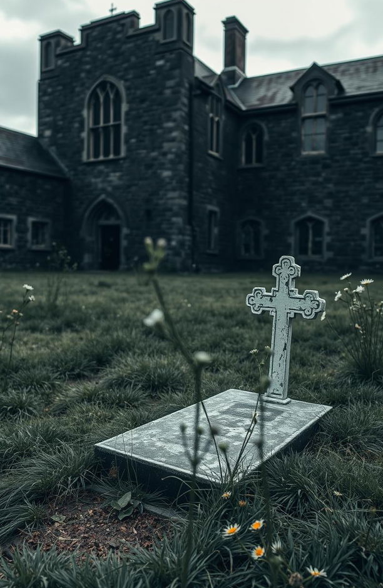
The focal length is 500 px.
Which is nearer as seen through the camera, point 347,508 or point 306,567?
point 306,567

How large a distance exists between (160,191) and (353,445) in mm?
16406

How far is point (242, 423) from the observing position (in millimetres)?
3095

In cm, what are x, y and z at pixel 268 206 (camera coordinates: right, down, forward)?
(332, -378, 2144)

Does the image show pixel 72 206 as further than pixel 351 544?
Yes

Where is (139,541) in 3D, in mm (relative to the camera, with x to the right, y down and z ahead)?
(-227, 1089, 2187)

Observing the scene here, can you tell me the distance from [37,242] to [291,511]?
1973cm

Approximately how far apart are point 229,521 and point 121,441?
885 mm

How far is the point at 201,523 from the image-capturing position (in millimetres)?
2106

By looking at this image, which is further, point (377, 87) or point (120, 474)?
point (377, 87)

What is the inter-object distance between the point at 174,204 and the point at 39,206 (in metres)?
5.87

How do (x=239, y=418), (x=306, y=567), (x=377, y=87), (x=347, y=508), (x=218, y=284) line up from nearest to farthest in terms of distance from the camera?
(x=306, y=567), (x=347, y=508), (x=239, y=418), (x=218, y=284), (x=377, y=87)

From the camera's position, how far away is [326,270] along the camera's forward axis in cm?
2024

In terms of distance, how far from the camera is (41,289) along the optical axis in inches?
418

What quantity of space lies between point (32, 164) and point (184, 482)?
63.9ft

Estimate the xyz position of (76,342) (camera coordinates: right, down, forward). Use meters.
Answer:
(-1.30, 0.54, 5.58)

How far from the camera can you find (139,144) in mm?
19001

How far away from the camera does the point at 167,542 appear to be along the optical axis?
198cm

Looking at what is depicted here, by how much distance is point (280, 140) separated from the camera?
69.0 ft

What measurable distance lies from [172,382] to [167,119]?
1572 cm

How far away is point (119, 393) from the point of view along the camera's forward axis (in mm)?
3927

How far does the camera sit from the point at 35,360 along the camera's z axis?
476 cm

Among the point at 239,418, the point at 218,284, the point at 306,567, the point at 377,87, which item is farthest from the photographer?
the point at 377,87
